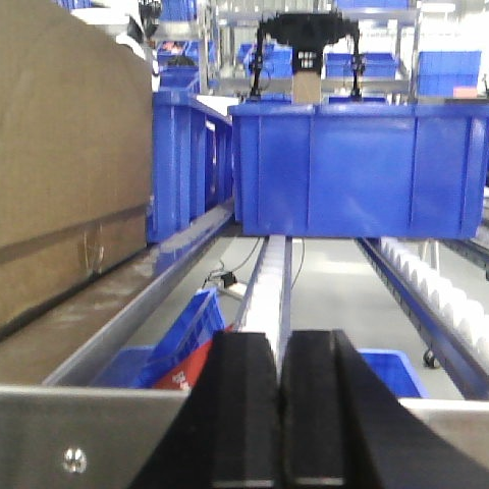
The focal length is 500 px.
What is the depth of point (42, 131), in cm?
31.1
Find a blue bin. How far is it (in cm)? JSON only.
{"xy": [361, 167], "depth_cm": 66.1}
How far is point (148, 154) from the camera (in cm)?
54.7
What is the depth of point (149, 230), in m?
0.566
